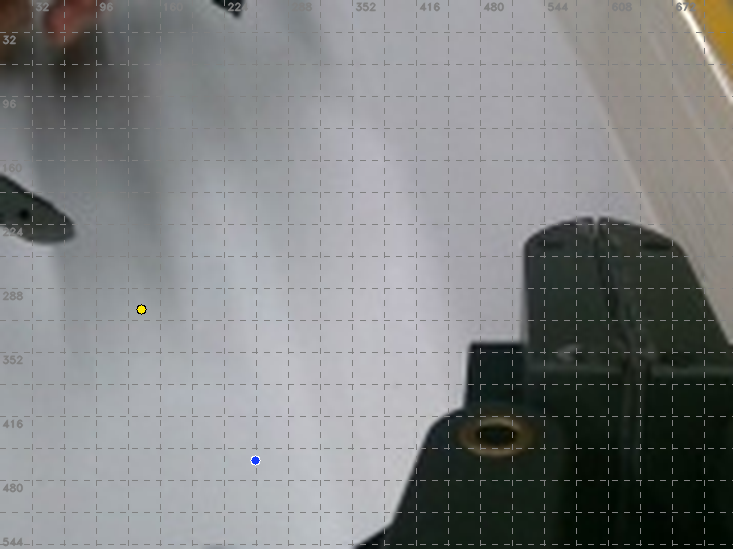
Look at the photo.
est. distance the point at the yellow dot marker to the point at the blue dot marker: 7.1 cm
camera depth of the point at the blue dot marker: 29.7 cm
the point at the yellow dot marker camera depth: 32.8 cm
